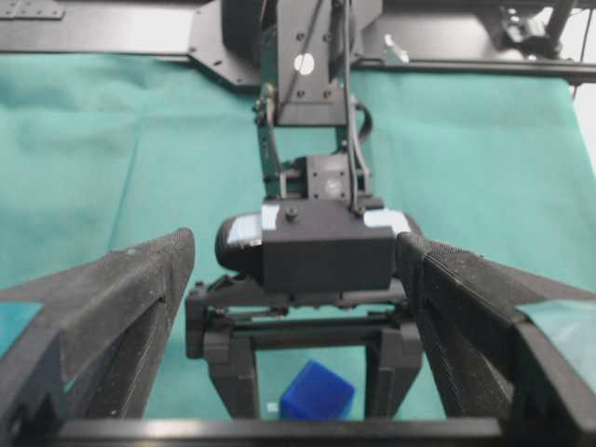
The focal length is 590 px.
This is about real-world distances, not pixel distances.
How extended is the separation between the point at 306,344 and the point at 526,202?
0.353 meters

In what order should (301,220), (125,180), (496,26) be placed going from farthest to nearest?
(496,26) > (125,180) > (301,220)

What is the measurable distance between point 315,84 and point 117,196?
30.7 centimetres

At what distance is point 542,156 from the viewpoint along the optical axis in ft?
1.979

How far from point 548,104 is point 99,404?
2.114ft

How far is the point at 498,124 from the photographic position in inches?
24.85

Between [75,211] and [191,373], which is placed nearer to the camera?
[191,373]

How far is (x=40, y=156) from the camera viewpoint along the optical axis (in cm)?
57.9

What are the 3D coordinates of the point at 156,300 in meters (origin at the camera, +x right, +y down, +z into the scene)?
(-0.030, 0.018, 0.136)

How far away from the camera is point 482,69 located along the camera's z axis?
678mm

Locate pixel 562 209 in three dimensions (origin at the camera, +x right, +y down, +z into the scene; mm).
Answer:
(259, -10, 558)

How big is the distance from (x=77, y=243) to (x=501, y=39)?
0.559 metres

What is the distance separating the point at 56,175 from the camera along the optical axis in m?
0.564

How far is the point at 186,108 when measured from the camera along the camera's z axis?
62.9cm

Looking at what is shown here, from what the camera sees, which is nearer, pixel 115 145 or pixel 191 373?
pixel 191 373

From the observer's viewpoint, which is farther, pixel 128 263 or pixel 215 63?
pixel 215 63

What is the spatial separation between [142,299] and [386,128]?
0.527 meters

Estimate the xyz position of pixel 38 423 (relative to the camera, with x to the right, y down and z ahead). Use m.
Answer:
(-0.036, 0.029, 0.085)

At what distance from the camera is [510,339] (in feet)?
0.324

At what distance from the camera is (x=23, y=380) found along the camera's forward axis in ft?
0.268

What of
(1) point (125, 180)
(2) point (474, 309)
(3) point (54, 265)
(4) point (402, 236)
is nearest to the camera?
(2) point (474, 309)

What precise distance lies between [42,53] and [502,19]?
57.2 centimetres

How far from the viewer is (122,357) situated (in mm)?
132
